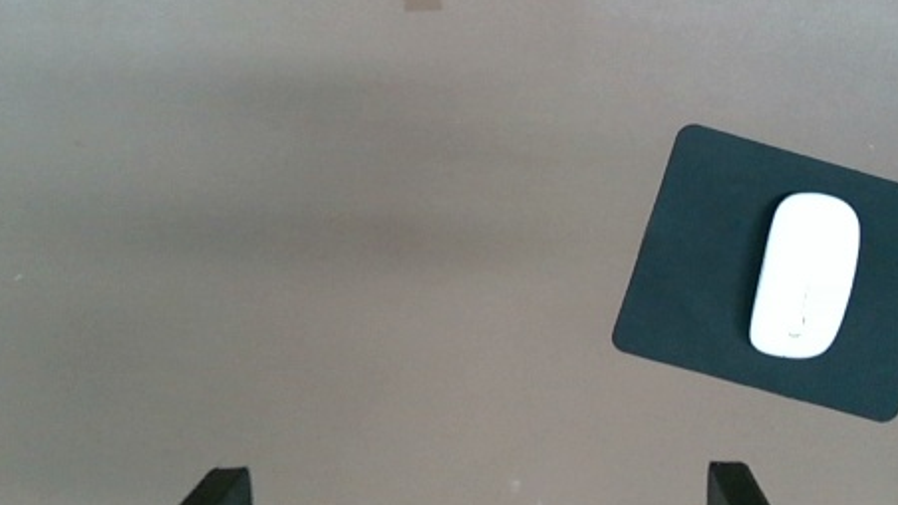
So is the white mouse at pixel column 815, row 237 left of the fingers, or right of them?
right
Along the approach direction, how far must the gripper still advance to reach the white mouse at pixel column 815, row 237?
0.32 metres
